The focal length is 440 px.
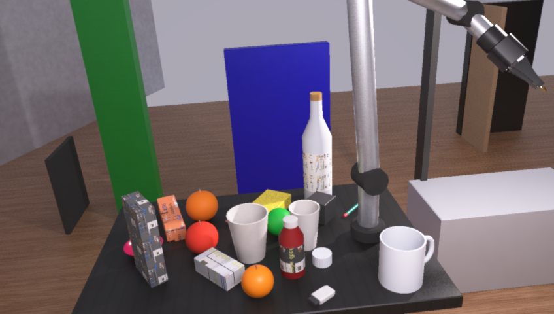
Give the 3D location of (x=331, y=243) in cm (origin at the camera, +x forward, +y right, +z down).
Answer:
(102.6, 12.7, 20.1)

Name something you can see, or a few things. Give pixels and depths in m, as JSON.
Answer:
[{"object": "cube", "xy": [325, 206], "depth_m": 1.082}, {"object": "box", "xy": [219, 268], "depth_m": 0.908}, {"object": "bottle", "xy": [317, 150], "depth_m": 1.128}, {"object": "cap", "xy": [321, 257], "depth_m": 0.942}]

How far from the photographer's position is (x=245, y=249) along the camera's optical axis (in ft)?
3.129

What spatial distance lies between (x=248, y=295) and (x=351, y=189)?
1.696 ft

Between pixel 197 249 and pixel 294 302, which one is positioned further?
pixel 197 249

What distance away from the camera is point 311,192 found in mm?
1182

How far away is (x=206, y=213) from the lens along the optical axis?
3.657ft

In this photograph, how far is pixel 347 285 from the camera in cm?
89.0

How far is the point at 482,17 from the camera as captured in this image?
3.463ft

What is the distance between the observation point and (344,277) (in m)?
0.913

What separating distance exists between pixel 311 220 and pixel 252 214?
137 millimetres

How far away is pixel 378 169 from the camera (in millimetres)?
953

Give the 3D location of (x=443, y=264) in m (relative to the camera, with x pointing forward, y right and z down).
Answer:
(2.028, 0.767, 0.494)

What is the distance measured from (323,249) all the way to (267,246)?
5.42 inches

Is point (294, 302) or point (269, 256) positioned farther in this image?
point (269, 256)

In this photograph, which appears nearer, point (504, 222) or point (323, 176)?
point (323, 176)

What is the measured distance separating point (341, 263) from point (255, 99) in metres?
1.473

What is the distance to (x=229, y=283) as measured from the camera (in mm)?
894
